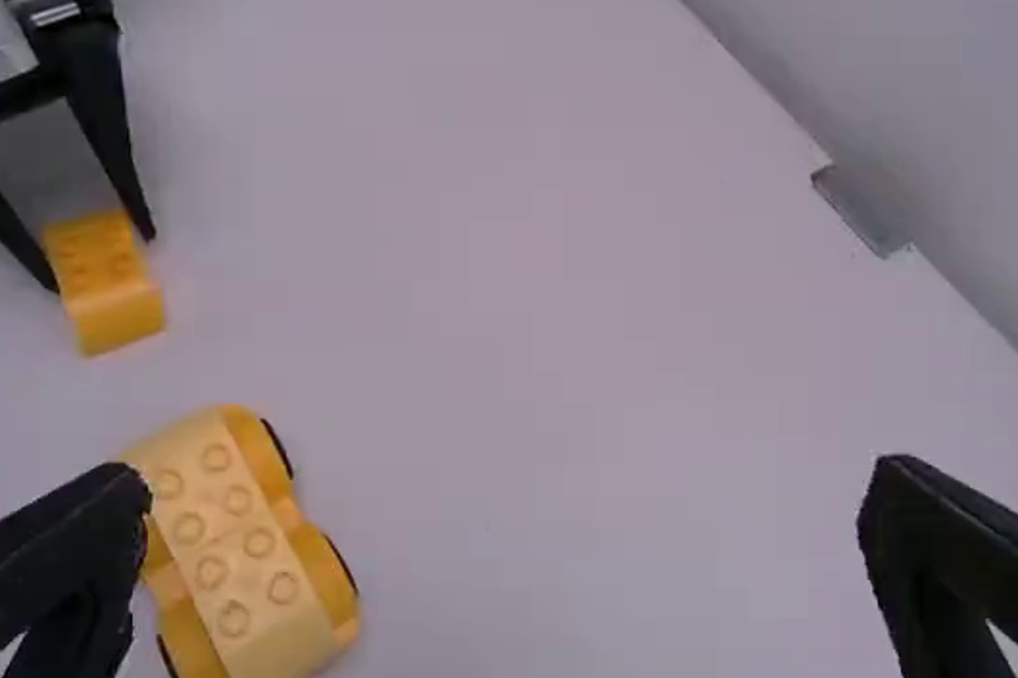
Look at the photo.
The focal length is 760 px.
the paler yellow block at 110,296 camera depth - 29.2 cm
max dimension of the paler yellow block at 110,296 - 5.5 cm
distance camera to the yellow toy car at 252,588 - 23.4 cm
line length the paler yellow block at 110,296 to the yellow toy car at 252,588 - 12.8 cm
